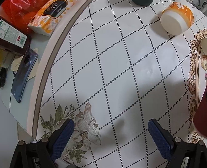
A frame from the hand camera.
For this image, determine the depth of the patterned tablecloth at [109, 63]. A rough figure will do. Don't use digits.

eighteen centimetres

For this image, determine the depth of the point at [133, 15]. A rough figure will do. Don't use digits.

eighteen centimetres

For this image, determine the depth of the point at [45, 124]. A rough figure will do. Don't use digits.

eighteen centimetres

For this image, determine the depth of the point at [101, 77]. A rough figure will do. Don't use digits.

eighteen centimetres

